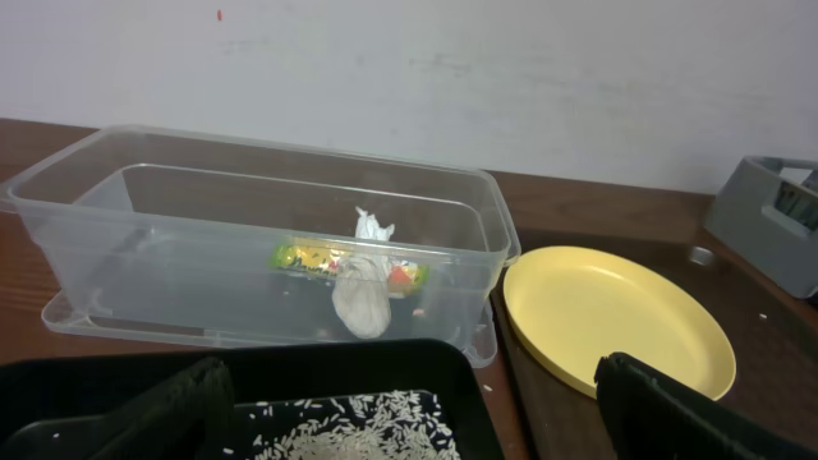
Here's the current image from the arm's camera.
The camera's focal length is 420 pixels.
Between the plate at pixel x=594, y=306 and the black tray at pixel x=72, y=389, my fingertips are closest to the black tray.
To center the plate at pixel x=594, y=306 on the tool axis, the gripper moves 16.8 cm right and 15.6 cm down.
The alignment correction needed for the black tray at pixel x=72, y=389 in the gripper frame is 18.7 cm left and 10.6 cm down.
